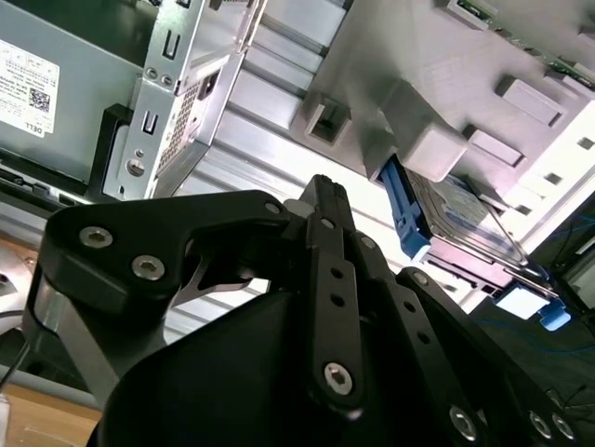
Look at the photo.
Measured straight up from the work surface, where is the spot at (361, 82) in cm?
Approximately 0.0 cm
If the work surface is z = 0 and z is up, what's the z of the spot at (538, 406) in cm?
Approximately 28.4 cm
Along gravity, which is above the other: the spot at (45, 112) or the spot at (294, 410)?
The spot at (294, 410)
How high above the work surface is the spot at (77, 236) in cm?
Approximately 28.2 cm
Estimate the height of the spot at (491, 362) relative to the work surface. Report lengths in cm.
Approximately 27.4 cm
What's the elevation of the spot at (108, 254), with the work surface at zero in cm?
Approximately 28.4 cm
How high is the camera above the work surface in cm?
Approximately 33.7 cm
